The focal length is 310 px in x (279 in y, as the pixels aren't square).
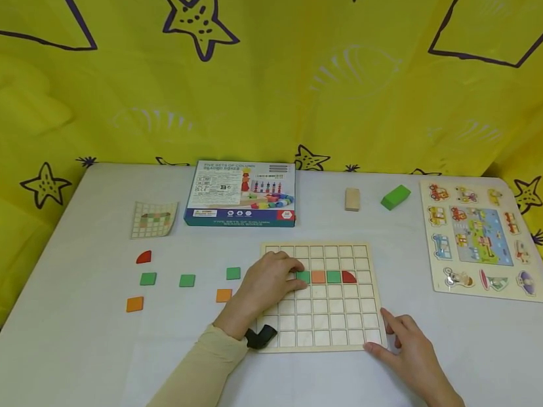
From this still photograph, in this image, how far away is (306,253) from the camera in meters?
0.609

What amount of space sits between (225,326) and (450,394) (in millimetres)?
335

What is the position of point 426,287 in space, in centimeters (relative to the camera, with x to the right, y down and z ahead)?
(29.3, 17.7, 55.4)

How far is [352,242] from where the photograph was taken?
61.9cm

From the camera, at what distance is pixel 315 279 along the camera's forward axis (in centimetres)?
57.8

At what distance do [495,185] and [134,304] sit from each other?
0.817 meters

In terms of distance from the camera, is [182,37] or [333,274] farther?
[333,274]

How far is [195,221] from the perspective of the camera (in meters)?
0.644

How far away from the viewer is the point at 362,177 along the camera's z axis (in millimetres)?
717

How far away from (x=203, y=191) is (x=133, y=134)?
181 mm

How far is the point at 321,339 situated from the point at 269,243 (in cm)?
22.1

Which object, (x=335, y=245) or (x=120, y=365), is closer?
(x=120, y=365)

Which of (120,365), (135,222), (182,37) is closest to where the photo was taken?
(182,37)

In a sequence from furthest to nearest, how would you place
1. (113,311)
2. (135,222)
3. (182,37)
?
(135,222) > (113,311) > (182,37)

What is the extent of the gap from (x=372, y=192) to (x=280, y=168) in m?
0.217

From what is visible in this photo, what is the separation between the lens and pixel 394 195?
657mm

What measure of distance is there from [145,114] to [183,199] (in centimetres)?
20.0

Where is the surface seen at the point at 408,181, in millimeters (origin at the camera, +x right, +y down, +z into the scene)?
(321, -57, 698)

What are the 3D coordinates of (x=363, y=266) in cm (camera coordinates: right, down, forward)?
(17.9, 13.7, 58.6)

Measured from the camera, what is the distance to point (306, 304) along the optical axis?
0.553m

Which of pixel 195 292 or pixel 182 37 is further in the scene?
pixel 195 292

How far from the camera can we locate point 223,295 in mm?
569

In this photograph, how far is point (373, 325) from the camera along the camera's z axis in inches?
20.55
